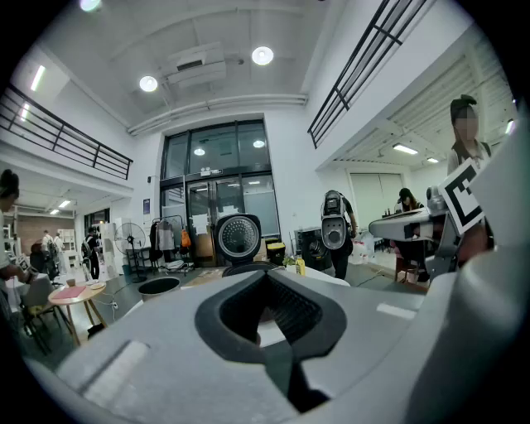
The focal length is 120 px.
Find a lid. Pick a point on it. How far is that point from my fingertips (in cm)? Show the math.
Where the fingertips would meet: pixel (272, 267), depth ≈ 11.0 cm
Lid: pixel (238, 238), depth ≈ 68.0 cm
Ahead = object depth − fingertip depth = 68.0 − 11.0 = 57.0 cm
Right of the fingertips ≈ -14.6 cm
Down from the fingertips ≈ 10.2 cm
Straight-line distance = √(ahead² + right² + down²) = √(57.0² + (-14.6)² + 10.2²) = 59.7 cm
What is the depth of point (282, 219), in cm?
309.0
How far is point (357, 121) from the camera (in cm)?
147.0
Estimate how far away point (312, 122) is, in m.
2.937
